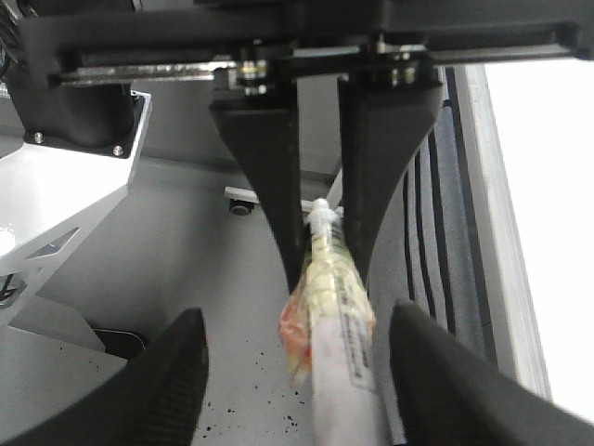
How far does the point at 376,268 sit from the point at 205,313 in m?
0.55

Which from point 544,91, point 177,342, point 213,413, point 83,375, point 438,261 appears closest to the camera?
point 177,342

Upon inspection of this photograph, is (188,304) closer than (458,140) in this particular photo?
No

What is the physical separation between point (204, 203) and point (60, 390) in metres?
0.70

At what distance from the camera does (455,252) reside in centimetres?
48.5

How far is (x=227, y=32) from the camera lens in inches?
4.01

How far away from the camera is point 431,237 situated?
0.54 m

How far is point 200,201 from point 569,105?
3.370ft

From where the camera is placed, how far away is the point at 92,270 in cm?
110.8

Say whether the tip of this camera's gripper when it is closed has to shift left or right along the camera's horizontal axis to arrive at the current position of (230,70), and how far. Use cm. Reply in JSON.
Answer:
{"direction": "left", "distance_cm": 1.8}

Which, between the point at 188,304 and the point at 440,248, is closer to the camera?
the point at 440,248

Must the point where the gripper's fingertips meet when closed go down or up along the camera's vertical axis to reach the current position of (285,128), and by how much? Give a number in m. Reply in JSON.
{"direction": "up", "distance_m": 0.053}

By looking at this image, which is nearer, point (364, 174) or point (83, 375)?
point (364, 174)

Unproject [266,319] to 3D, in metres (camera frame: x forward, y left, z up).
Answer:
(1.137, 0.085, -0.265)

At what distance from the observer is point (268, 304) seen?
115.7 cm

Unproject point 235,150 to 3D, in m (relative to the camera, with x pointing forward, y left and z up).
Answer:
(0.117, 0.017, 0.016)

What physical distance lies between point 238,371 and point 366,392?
104.3 centimetres

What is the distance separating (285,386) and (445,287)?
68.7 centimetres

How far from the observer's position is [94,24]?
10.2cm

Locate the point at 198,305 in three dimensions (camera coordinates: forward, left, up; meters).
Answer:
(1.119, 0.252, -0.226)

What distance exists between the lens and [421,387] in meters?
0.09

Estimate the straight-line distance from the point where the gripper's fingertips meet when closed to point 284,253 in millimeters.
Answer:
29

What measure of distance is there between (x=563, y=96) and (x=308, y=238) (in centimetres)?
33.4

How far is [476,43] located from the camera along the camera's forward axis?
0.11m

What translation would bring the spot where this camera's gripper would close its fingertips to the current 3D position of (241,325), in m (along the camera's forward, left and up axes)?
(0.999, 0.145, -0.244)

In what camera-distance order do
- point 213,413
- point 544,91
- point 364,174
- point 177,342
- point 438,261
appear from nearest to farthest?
1. point 177,342
2. point 364,174
3. point 544,91
4. point 438,261
5. point 213,413

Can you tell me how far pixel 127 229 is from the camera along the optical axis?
118.4cm
